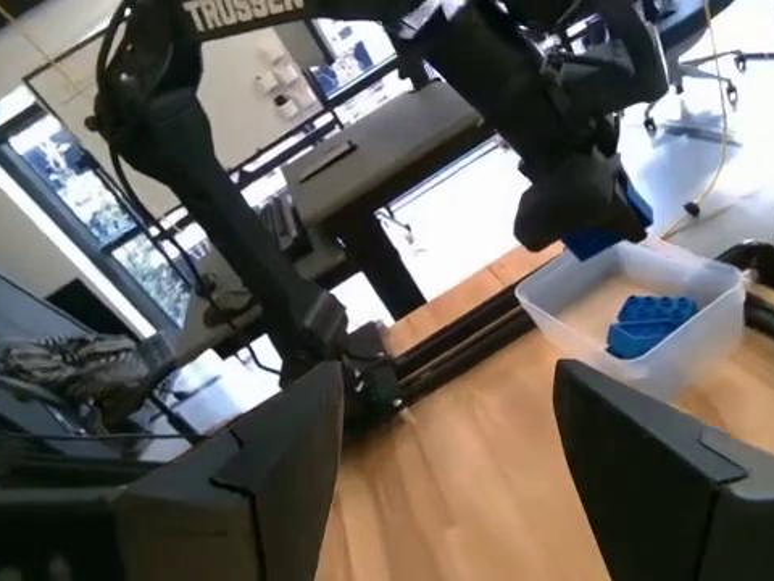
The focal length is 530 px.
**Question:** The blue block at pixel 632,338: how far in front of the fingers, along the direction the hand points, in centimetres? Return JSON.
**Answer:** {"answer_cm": 33.0}

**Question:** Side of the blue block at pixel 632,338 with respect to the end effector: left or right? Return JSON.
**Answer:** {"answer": "right"}

